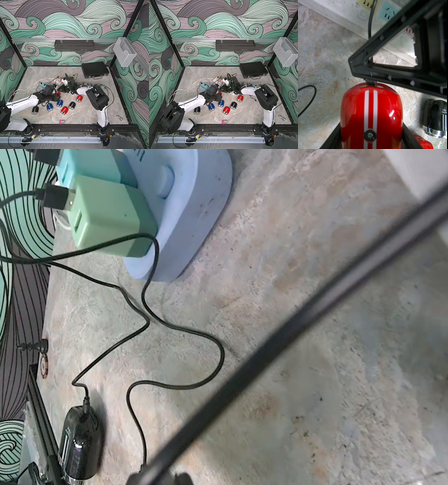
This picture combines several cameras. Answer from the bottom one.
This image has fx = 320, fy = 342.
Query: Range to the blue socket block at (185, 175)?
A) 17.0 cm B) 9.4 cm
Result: A)
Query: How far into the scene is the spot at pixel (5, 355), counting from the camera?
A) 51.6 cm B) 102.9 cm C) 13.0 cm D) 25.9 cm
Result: A)
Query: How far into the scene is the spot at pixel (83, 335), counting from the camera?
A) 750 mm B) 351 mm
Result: B)
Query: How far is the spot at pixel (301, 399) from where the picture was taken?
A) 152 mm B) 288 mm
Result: A)
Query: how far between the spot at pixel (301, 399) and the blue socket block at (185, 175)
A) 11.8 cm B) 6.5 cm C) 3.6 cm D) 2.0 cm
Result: A)
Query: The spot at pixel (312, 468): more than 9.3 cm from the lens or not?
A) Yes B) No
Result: A)
